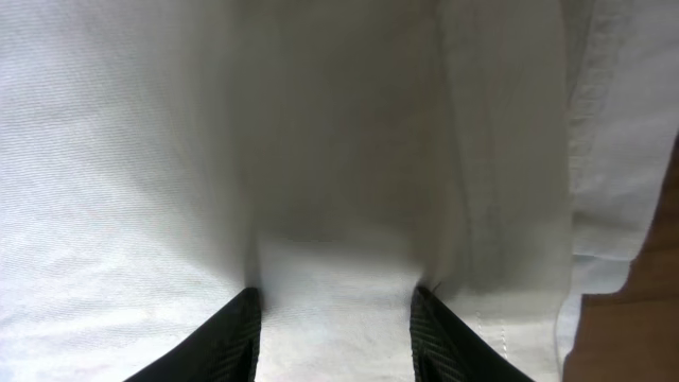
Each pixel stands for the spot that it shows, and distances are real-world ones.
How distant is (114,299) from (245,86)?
7.7 centimetres

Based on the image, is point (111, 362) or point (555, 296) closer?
point (555, 296)

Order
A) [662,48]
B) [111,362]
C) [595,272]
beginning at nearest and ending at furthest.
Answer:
[662,48]
[595,272]
[111,362]

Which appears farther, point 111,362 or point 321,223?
point 111,362

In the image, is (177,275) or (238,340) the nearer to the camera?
(238,340)

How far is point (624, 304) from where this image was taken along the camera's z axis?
9.2 cm

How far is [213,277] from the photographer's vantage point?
0.10 metres

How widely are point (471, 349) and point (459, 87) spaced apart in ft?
0.17

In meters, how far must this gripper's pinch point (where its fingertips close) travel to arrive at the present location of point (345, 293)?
0.007

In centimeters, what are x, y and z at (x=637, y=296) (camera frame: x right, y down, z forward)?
(7.9, 2.8, 9.0)

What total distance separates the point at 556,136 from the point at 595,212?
2.3cm

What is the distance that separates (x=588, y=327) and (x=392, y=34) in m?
0.10

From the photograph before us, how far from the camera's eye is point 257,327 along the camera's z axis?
9.0 cm

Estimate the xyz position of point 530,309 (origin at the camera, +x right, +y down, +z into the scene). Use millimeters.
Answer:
(54, 33, 95)

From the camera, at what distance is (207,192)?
0.274 feet

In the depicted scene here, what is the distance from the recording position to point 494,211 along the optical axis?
0.269 ft

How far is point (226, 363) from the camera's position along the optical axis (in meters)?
0.07

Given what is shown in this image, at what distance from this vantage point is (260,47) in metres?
0.07

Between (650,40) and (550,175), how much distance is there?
3.0cm

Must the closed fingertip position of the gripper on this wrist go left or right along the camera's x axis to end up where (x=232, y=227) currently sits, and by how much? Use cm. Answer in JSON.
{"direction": "left", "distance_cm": 2.6}

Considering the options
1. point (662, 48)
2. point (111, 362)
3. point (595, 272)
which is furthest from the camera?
point (111, 362)

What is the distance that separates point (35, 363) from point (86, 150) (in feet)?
0.28

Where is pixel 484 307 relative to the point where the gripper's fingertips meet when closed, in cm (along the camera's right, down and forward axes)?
(4.1, -0.2, 0.0)

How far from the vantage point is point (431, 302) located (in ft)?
0.27

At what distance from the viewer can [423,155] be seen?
0.08 metres

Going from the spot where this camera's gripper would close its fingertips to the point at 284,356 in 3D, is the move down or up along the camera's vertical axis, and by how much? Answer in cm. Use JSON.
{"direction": "down", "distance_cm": 1.8}

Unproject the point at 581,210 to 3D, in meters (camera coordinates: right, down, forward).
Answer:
(0.057, 0.005, 0.080)
